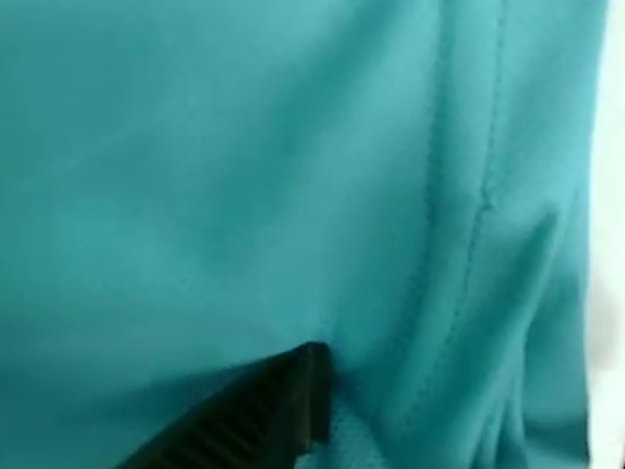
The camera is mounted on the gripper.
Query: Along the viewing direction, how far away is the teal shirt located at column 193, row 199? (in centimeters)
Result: around 11.5 centimeters
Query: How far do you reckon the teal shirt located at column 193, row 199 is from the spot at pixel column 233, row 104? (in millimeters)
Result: around 17 millimeters
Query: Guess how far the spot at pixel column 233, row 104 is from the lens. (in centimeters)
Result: around 11.0 centimeters
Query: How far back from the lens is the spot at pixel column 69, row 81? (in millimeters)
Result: around 110 millimeters
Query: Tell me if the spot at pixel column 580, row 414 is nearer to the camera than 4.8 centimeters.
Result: no
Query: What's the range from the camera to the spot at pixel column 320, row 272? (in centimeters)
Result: around 11.9 centimeters
